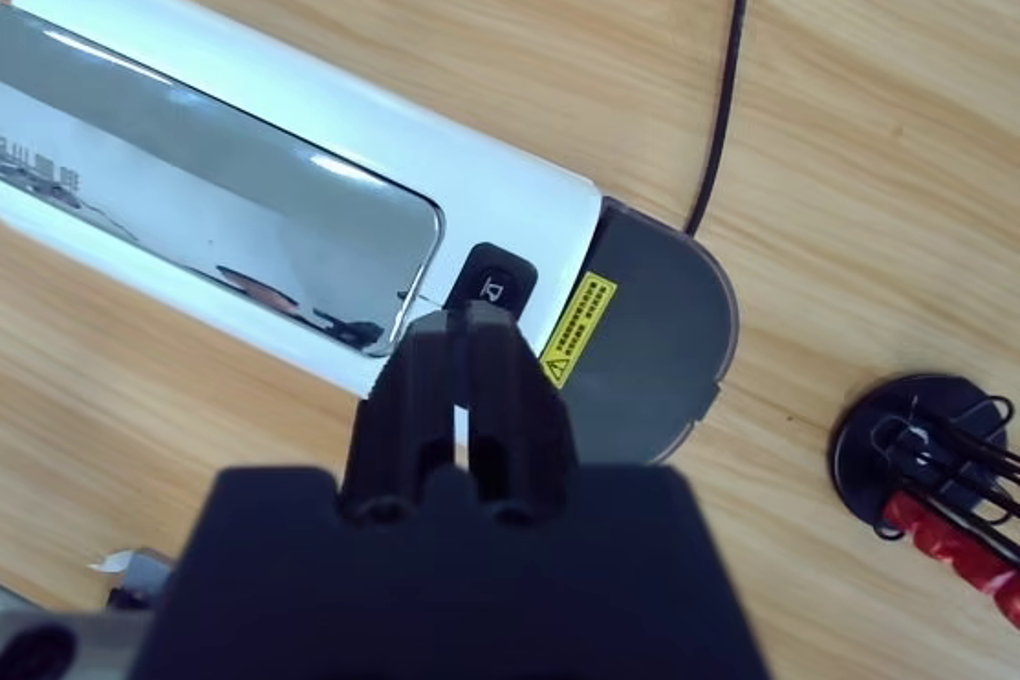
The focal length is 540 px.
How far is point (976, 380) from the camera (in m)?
0.346
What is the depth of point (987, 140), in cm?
32.0
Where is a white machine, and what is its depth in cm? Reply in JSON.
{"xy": [273, 195], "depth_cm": 15.4}
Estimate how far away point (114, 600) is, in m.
0.443
